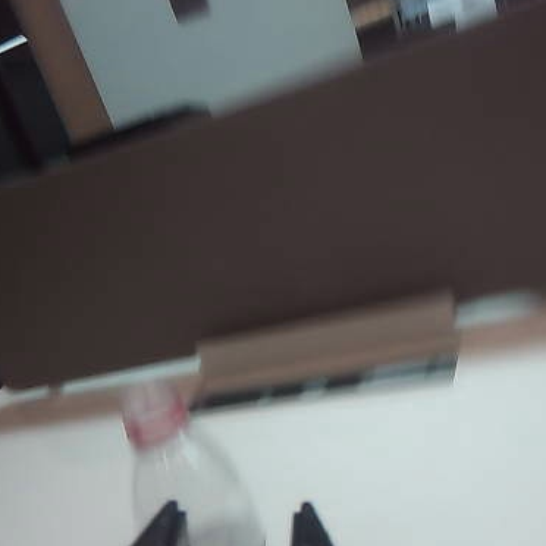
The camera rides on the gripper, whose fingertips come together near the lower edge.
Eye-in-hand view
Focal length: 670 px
Q: Sideways move to line up with the distant bottle @ [194, 498], please. A rough figure will do. Reply in plain English.
A: For the distant bottle @ [194, 498]: 5 cm left.
Q: What forward advance puts the fingertips level with the distant bottle @ [194, 498]? A rough figure will do. Reply in plain English.
A: Approximately 17 cm.
